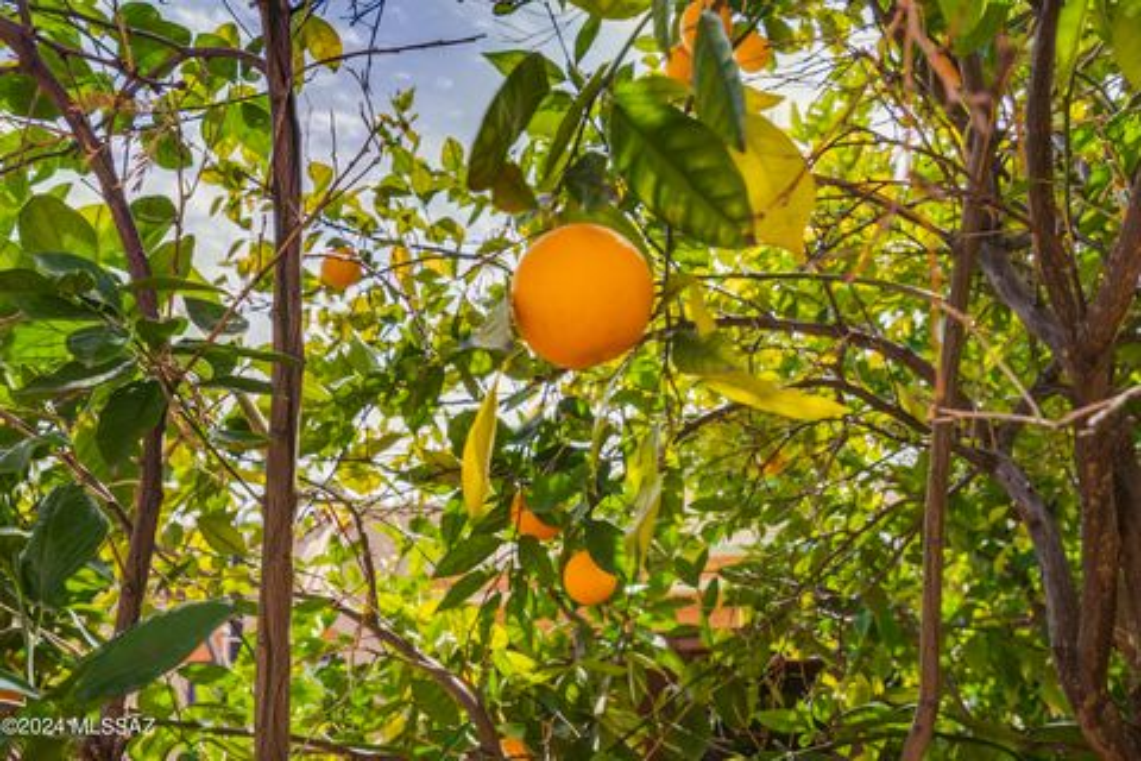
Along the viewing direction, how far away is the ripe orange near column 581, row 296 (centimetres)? 89.7 cm
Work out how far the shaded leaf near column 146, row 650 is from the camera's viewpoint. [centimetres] 92.3 cm
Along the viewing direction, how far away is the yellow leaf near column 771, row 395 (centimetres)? 81.1 cm
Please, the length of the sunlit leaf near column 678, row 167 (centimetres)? 9.4 cm
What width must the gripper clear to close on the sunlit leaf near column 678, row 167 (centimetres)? 4.7 cm
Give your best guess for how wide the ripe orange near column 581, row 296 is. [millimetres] 75 mm
